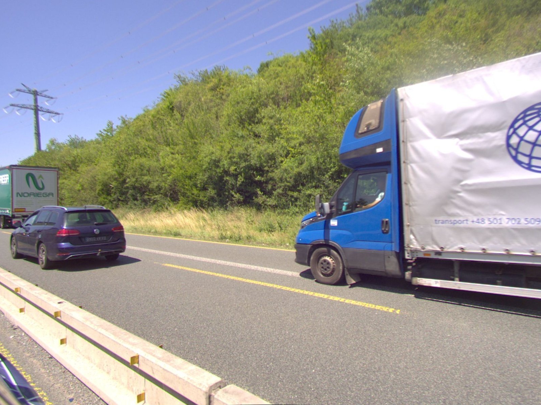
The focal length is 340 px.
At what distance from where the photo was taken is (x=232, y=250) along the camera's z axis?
10876 millimetres

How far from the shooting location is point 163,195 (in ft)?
74.0

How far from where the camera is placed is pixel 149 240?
6.85 meters

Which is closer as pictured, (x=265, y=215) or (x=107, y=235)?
(x=107, y=235)

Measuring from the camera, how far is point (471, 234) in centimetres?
450

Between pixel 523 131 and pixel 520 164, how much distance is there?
383 mm

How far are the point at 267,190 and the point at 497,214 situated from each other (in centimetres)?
1305

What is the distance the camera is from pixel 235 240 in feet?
42.4

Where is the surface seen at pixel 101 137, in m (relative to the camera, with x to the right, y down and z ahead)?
(-23.64, -8.84, 47.32)

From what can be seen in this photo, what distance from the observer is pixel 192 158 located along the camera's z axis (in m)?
19.9

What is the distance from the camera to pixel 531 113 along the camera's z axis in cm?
395

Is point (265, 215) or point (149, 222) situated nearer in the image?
point (149, 222)

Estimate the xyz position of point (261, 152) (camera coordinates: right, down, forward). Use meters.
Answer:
(-0.45, -2.27, 15.79)

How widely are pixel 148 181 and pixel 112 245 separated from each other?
1736 cm

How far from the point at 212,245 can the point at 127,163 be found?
52.6 ft

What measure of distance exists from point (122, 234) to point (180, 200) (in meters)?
16.2

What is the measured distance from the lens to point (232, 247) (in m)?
11.3

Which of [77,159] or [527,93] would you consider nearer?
[527,93]

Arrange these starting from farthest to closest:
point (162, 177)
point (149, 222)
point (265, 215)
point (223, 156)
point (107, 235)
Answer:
point (162, 177) → point (223, 156) → point (265, 215) → point (149, 222) → point (107, 235)

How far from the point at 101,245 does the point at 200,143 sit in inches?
558

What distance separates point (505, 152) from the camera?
4256 mm

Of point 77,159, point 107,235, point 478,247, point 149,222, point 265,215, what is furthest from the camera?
point 77,159

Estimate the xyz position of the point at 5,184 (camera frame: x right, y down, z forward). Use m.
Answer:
(-16.41, -1.11, 21.00)
